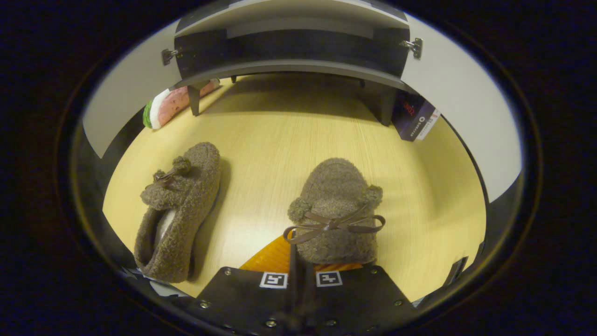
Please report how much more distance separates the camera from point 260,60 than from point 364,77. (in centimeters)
How much farther point 260,60 is than point 364,77 from the camera: 3 centimeters.
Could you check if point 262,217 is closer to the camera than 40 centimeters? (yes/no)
Yes
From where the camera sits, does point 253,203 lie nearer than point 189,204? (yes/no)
No
